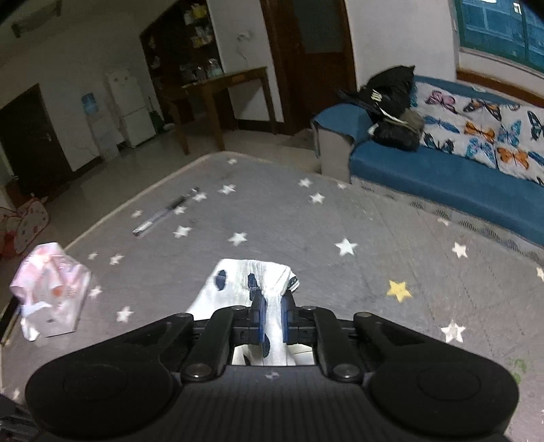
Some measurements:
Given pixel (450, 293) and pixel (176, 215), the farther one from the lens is pixel (176, 215).
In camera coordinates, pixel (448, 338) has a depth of 0.180 m.
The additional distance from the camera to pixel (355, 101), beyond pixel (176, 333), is 1.123 m.
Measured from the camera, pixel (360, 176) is 1.141 m away.
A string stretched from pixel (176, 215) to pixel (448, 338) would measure 0.430 m.
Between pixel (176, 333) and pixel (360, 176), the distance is 1.204 m.
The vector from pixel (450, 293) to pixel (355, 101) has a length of 1.291 m.
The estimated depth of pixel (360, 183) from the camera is 1.164 m.
